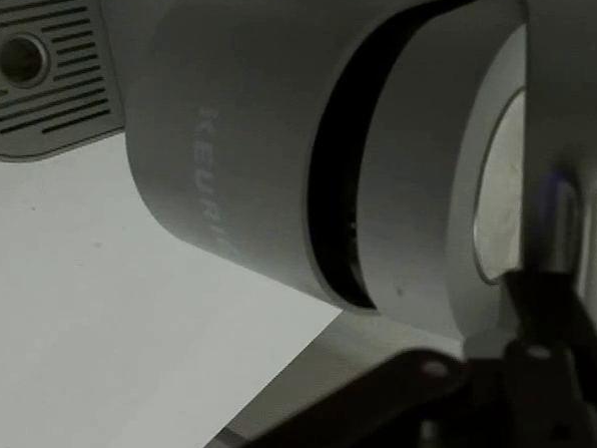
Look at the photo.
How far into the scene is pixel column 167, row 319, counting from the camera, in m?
0.562
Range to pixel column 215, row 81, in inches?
9.5
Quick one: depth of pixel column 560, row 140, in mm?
156
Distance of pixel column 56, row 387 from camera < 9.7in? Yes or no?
No
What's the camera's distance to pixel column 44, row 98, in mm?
419
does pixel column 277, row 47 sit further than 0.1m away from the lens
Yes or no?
Yes
